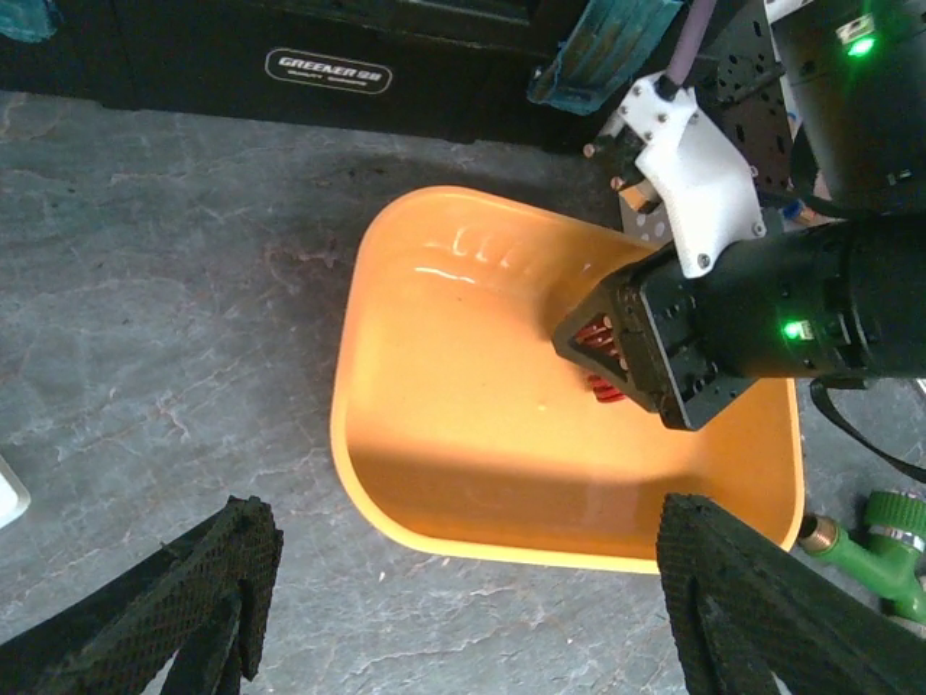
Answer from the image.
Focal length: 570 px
Question: How far off are the gripper fingertips from the orange tray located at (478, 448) (inches)? Just the number.
Answer: 8.2

